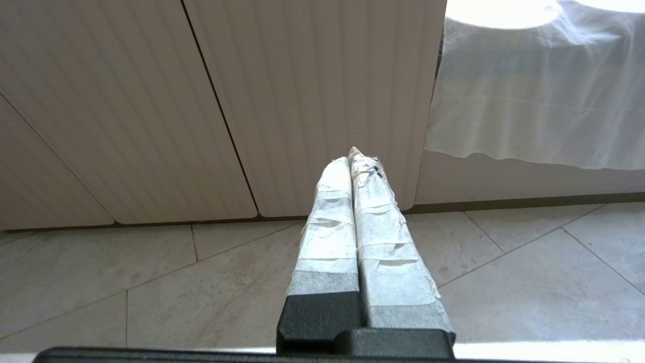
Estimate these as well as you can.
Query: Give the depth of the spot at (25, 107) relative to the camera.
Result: Somewhere near 64.1 centimeters.
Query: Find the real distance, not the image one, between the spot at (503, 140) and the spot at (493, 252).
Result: Somewhere around 28.5 centimeters.
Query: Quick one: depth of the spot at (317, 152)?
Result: I'd estimate 72.4 centimeters.
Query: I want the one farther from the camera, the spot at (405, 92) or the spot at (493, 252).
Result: The spot at (493, 252) sits farther back.
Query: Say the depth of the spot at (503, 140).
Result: Roughly 69.7 centimeters.
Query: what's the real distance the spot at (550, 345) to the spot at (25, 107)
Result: Looks like 116.3 centimeters.
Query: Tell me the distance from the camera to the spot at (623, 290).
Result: About 71.5 centimeters.
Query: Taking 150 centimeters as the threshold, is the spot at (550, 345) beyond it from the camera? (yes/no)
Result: No
